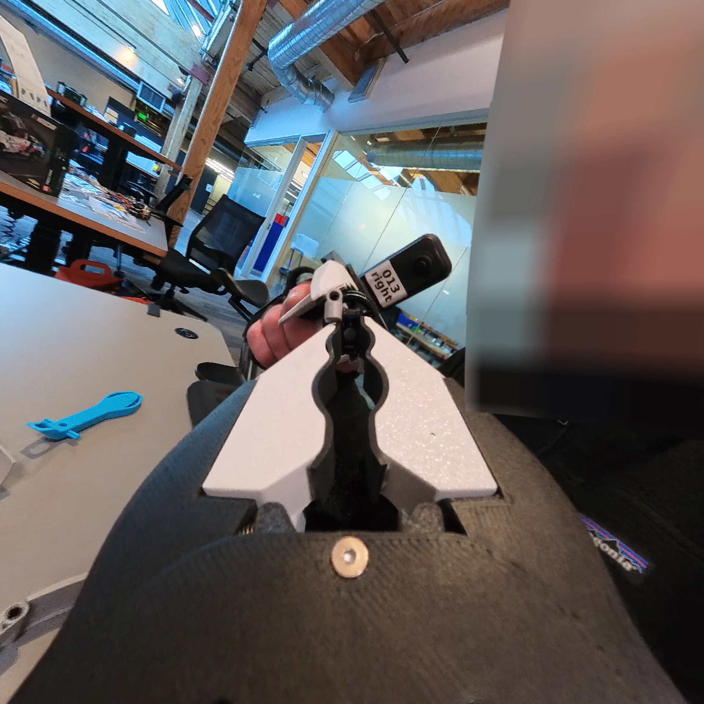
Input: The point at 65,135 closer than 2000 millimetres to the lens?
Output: yes
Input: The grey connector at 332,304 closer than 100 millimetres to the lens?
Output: no
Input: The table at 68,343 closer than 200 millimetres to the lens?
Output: no
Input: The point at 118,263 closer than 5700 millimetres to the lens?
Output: yes
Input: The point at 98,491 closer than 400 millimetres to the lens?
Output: yes
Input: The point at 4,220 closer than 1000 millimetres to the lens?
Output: no
